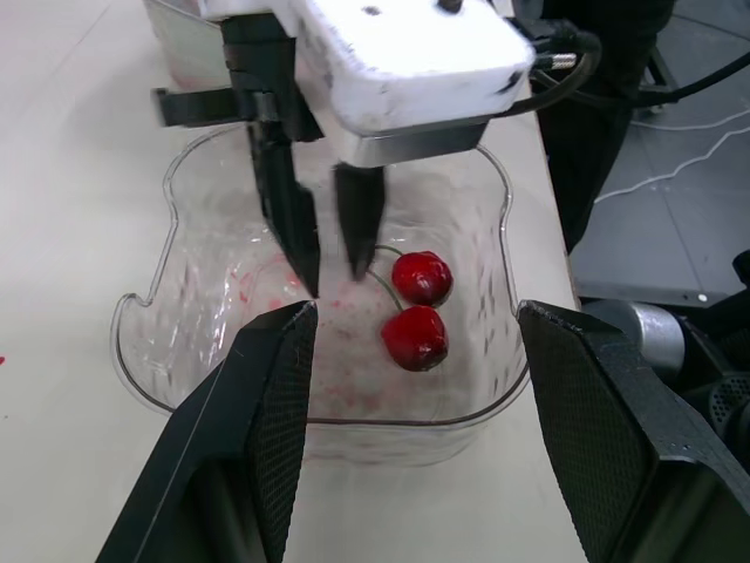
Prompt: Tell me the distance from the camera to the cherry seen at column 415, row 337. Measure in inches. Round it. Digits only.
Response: 9

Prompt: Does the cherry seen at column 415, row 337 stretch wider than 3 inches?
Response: no

